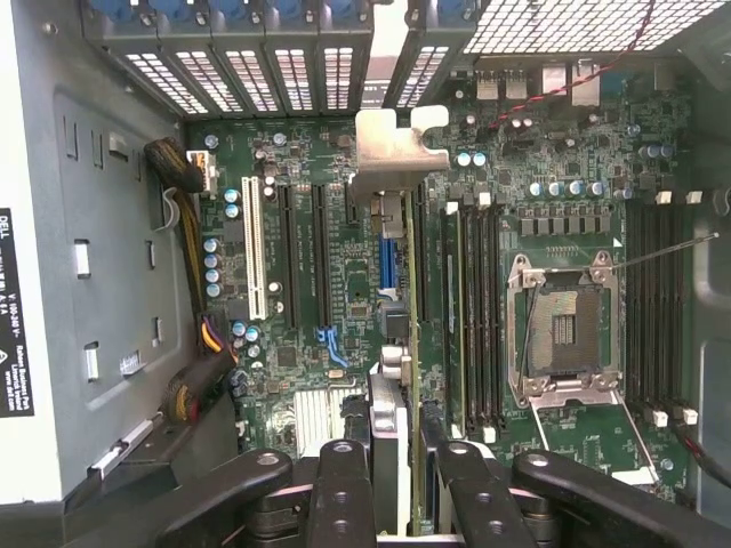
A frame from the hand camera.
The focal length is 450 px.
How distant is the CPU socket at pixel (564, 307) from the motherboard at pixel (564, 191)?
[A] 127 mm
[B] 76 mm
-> [B]
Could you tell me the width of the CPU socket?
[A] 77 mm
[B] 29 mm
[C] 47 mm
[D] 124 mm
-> [A]
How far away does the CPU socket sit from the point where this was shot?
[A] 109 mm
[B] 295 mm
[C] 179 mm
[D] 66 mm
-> [B]
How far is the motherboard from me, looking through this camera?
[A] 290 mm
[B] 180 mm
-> [A]
